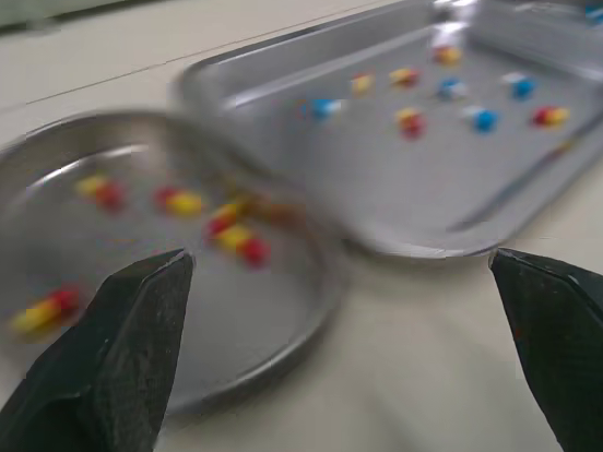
1. I'm wondering how far the surface at (442, 175) is from the surface at (553, 164).
2.0 in.
2. Depth-wise, which is further back, the surface at (430, 335) or the surface at (442, 175)?
The surface at (442, 175).
3. How far into the scene is the surface at (130, 304), counting from the camera?
2.7 in.
4. Compared to the surface at (575, 156), how much farther from the lens is the surface at (486, 115)?
2.4 in.
5. Estimate the camera's range to the surface at (553, 164).
7.7 in.
6. From where this photo was taken, how far away is the surface at (153, 209)?
7.5 in.
